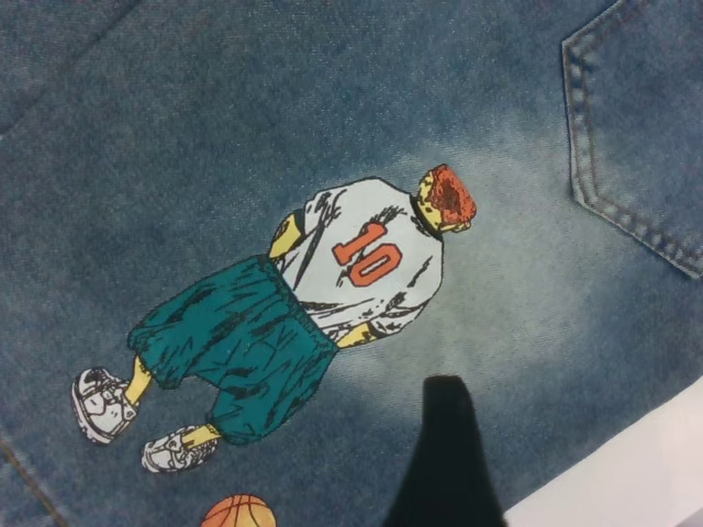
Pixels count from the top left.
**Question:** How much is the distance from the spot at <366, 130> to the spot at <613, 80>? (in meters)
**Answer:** 0.094 meters.

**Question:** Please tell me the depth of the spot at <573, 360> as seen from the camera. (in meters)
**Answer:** 0.252 meters.

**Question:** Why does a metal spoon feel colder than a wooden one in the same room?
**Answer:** Metal conducts heat away from your hand faster than wood does, so it feels colder.

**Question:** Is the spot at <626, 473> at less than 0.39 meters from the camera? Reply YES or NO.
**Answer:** YES.

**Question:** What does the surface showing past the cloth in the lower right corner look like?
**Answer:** It looks like a plain white surface.

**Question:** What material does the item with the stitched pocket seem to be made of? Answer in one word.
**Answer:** Denim

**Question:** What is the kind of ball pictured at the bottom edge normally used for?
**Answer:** It is used for playing basketball, where players bounce it and shoot it through a hoop.

